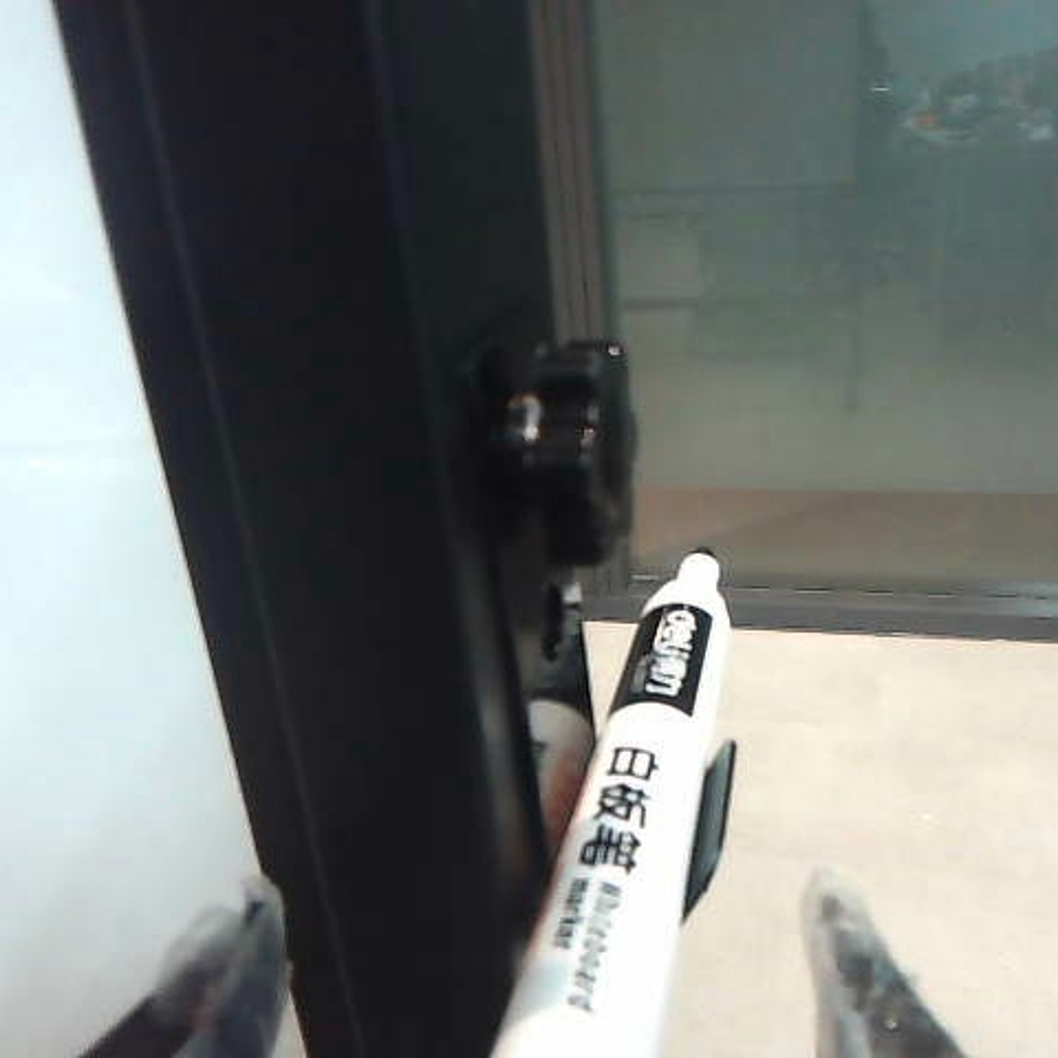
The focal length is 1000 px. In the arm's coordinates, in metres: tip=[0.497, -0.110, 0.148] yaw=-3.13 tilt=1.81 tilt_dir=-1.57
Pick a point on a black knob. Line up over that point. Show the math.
Black knob: pixel (565, 430)
Where the gripper would land: (552, 988)
Gap right in the image ≈ 0.002 m
Gap up in the image ≈ 0.018 m
Image right, in the arm's axes = (cos(yaw), sin(yaw)) = (cos(-3.13), sin(-3.13)) = (-1.000, -0.012)
Image up, in the arm's axes = (-sin(yaw), cos(yaw)) = (0.012, -1.000)
Move = gap right * image right + gap up * image up = 0.002 * (-1.000, -0.012) + 0.018 * (0.012, -1.000) = (-0.002, -0.018) m
Goal = tip + move = (0.497, -0.110) + (-0.002, -0.018) = (0.495, -0.128) m
Distance to move = sqrt((-0.002)^2 + (-0.018)^2) = 0.018 m
Already lined up (within 0.02 m)? 0.018 < 0.02, so yes
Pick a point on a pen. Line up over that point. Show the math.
Pen: pixel (640, 816)
Where the gripper would land: (552, 988)
Gap right in the image ≈ 0.008 m
Gap up in the image ≈ 0.024 m
Image right, in the arm's axes = (cos(yaw), sin(yaw)) = (cos(-3.13), sin(-3.13)) = (-1.000, -0.012)
Image up, in the arm's axes = (-sin(yaw), cos(yaw)) = (0.012, -1.000)
Move = gap right * image right + gap up * image up = 0.008 * (-1.000, -0.012) + 0.024 * (0.012, -1.000) = (-0.008, -0.024) m
Goal = tip + move = (0.497, -0.110) + (-0.008, -0.024) = (0.489, -0.134) m
Distance to move = sqrt((-0.008)^2 + (-0.024)^2) = 0.025 m
Already lined up (within 0.02 m)? 0.025 >= 0.02, so no
